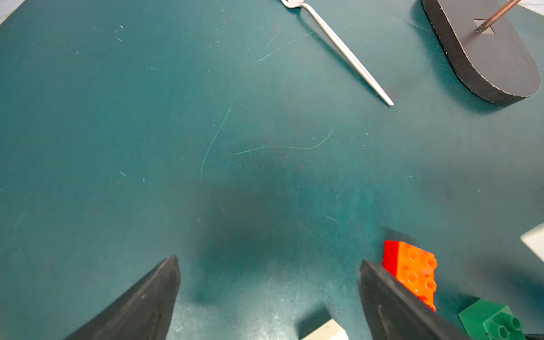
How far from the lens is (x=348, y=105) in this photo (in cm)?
21.9

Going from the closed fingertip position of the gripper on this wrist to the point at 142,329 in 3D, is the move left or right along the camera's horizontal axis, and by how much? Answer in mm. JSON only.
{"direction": "left", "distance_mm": 47}

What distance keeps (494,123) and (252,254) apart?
0.338 m

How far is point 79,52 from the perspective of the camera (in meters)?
0.190

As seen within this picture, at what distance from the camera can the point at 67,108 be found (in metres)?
0.172

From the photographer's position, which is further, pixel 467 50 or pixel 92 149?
pixel 467 50

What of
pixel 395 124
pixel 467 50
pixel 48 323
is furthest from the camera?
pixel 467 50

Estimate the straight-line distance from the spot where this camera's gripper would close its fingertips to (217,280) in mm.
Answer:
75

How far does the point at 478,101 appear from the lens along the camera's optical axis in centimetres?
25.2

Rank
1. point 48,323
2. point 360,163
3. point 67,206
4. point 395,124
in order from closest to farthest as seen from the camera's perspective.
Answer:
point 48,323 < point 67,206 < point 360,163 < point 395,124

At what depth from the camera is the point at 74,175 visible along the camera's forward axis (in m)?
0.156

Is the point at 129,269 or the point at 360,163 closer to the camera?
the point at 129,269

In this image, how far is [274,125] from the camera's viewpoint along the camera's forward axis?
19.7 cm

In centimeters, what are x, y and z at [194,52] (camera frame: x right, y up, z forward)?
(-8.3, 11.7, 21.0)

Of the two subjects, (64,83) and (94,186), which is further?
(64,83)

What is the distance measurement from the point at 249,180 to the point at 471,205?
237mm

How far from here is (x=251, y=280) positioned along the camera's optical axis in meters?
0.152

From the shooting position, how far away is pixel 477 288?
0.176 metres

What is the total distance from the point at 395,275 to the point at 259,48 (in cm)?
25.3

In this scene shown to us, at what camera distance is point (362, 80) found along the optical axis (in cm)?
23.3

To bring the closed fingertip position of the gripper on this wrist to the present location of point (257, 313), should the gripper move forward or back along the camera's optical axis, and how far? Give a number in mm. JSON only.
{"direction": "forward", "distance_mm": 50}

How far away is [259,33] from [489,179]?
0.311 meters

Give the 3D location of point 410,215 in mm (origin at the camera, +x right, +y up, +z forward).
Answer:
(140, -46, 189)

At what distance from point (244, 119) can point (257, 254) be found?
120 millimetres

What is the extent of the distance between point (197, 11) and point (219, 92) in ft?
0.364

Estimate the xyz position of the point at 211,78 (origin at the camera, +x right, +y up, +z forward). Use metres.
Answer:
(-0.062, 0.087, 0.203)

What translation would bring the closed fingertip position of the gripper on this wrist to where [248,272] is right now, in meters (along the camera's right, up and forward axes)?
(-0.017, -0.030, 0.058)
